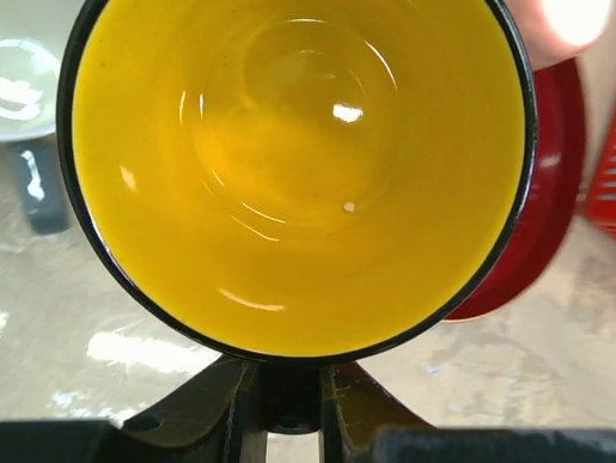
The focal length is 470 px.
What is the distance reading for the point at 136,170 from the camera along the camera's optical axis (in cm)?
10.4

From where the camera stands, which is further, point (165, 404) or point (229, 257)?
point (229, 257)

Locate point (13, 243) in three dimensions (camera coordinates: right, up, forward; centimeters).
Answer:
(-16.7, -0.7, 26.6)

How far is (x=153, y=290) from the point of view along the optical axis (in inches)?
3.75

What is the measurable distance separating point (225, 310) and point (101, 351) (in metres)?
0.225

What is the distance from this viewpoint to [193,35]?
0.352 feet

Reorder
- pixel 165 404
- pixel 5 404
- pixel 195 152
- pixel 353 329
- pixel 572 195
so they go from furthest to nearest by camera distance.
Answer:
pixel 572 195 > pixel 5 404 > pixel 195 152 > pixel 353 329 > pixel 165 404

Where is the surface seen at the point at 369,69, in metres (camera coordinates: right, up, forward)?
(0.018, 0.046, 0.136)

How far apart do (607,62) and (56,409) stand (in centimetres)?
58.3

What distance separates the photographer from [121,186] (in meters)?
0.099

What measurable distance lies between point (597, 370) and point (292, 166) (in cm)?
52.8

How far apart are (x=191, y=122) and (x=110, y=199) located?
41 millimetres

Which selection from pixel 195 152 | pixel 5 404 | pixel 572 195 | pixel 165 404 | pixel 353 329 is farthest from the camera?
pixel 572 195

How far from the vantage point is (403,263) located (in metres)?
0.116

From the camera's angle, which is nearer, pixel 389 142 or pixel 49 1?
pixel 389 142

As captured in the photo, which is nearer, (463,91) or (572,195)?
(463,91)

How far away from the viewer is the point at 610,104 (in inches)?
19.29

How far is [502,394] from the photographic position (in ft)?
1.472

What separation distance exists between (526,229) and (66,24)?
1.322 ft

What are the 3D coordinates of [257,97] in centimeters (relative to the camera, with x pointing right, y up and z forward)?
(-1.5, 4.0, 14.2)

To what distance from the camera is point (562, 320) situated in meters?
0.481

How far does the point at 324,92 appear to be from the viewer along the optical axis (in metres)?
0.143

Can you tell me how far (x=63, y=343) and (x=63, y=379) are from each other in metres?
0.022
